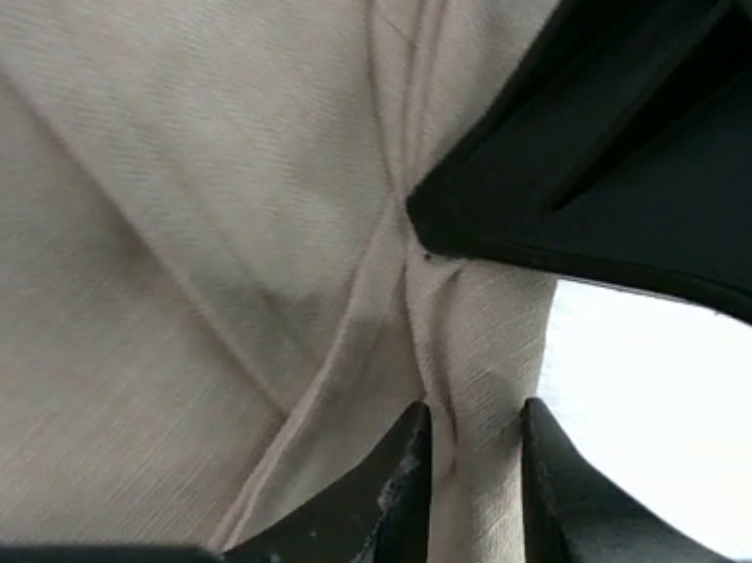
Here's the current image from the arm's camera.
forward distance from the jaw tips along the tool axis to the cloth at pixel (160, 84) - 4 centimetres
required lateral move for the cloth - Left
